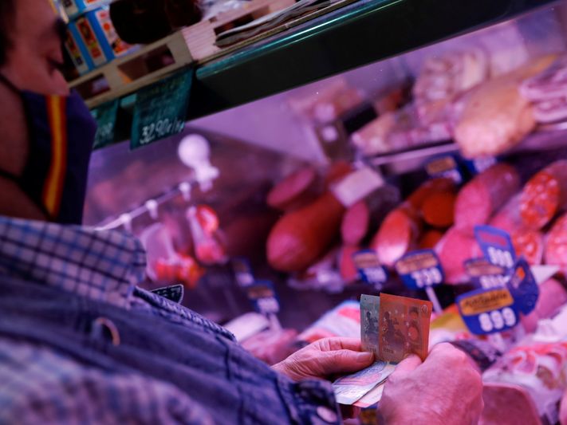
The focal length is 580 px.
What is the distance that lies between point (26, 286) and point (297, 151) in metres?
2.35

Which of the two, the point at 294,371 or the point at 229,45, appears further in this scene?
the point at 229,45

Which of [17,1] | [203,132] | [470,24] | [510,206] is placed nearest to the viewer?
[17,1]

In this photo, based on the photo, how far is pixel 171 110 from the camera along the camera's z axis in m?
1.56

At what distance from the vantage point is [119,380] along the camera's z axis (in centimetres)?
66

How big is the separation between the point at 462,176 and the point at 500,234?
738 mm

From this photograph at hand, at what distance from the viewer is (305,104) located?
8.24 ft

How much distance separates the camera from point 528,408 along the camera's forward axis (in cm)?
152

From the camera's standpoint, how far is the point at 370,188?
2.64 metres

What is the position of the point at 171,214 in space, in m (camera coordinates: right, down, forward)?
(-0.57, 0.01, 2.96)

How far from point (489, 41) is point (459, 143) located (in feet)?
1.64

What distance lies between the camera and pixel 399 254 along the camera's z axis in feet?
7.39

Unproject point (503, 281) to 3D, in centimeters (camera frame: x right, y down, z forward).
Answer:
(66, 21, 175)

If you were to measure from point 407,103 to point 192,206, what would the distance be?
115 cm

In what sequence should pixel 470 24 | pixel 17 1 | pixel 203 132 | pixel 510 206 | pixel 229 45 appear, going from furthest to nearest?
pixel 203 132 → pixel 510 206 → pixel 229 45 → pixel 470 24 → pixel 17 1

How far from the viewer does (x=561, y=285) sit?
75.3 inches

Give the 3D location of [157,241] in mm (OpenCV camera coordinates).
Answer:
(-624, 142, 2907)

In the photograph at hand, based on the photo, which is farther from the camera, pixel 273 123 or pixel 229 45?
pixel 273 123

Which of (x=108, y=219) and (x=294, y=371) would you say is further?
(x=108, y=219)

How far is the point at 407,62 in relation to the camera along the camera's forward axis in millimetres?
2180

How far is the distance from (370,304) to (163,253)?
190 centimetres

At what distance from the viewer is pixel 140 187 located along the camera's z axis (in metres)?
2.95

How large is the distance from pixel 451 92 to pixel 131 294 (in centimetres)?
197
